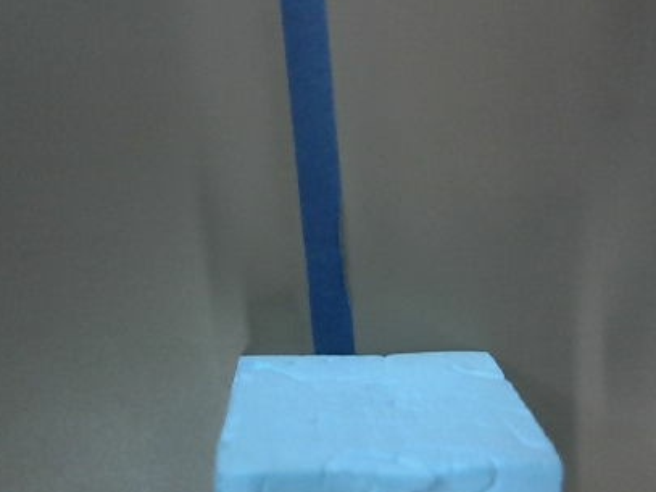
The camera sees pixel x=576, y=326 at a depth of 18.1 cm.
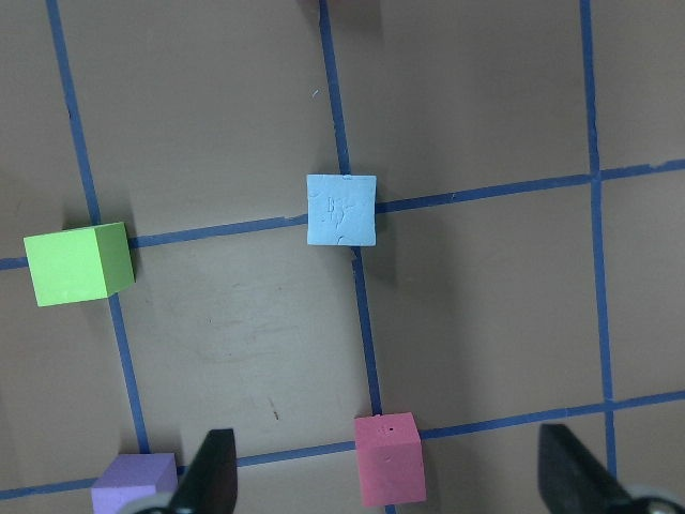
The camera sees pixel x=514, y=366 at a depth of 50.4 cm.
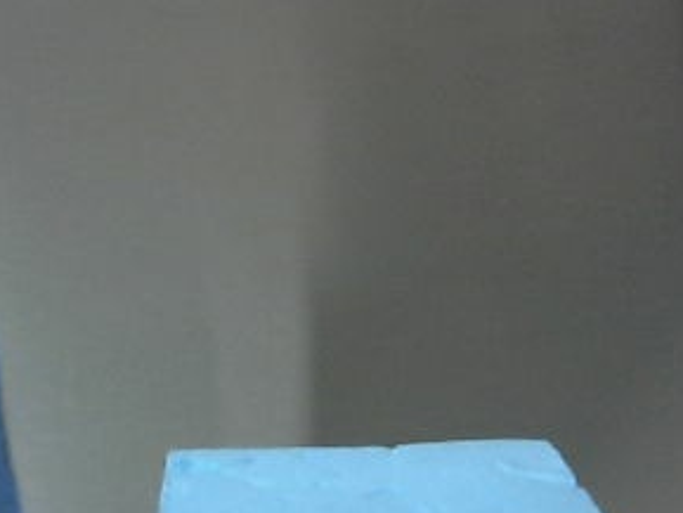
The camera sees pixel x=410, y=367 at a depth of 22.4 cm.
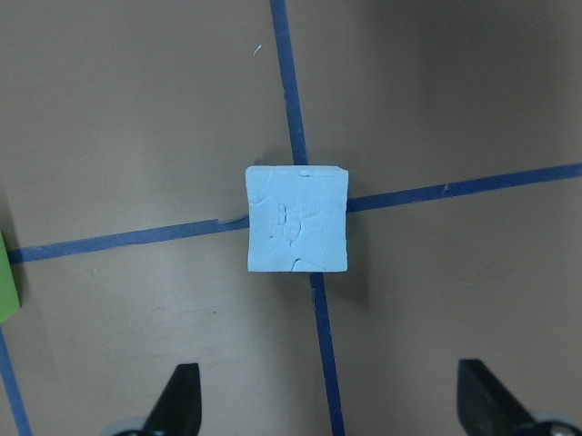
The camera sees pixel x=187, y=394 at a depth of 13.0 cm.
